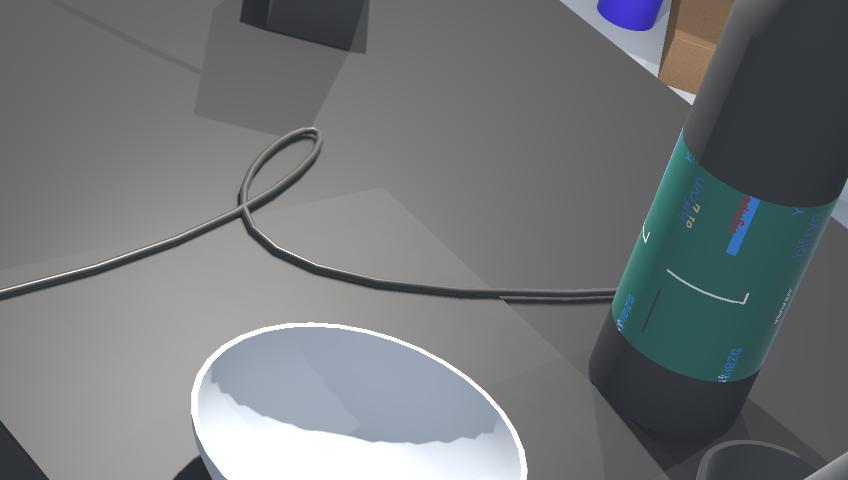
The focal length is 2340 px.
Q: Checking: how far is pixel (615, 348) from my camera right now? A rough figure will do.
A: 1.26 m
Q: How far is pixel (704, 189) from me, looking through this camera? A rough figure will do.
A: 1.19 m
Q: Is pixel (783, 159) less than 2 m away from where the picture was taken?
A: yep
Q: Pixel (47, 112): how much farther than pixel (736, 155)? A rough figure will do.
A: 0.18 m
